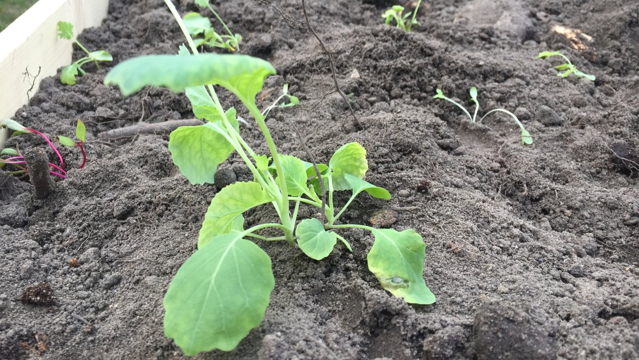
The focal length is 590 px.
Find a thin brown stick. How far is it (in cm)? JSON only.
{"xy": [316, 168], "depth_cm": 30.4}
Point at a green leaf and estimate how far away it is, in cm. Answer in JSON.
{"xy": [192, 73], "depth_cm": 22.3}
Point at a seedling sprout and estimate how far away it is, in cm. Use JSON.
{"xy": [473, 117], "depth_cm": 45.8}
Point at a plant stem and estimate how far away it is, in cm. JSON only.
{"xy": [224, 25], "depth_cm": 55.0}
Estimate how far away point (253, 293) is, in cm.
26.7
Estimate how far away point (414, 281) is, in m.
0.304
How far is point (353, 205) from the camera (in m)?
0.361
